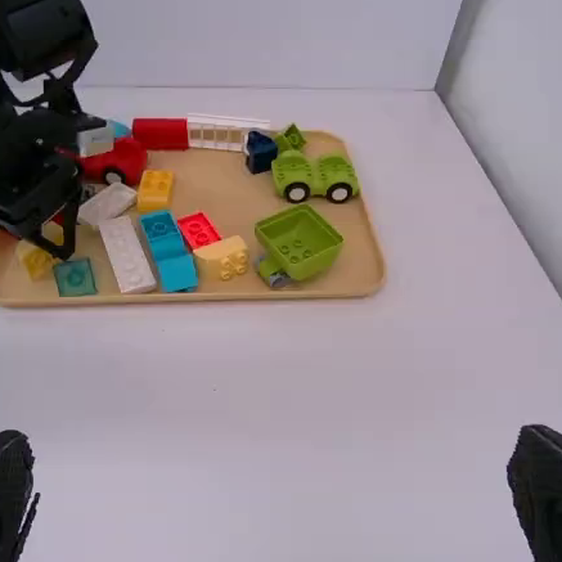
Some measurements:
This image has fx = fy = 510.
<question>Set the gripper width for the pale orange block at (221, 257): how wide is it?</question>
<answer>4.7 centimeters</answer>
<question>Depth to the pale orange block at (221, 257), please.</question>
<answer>45.8 centimeters</answer>
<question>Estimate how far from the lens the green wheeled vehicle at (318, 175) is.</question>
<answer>56.7 centimeters</answer>
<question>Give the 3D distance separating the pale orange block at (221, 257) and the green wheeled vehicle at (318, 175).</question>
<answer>17.4 centimeters</answer>
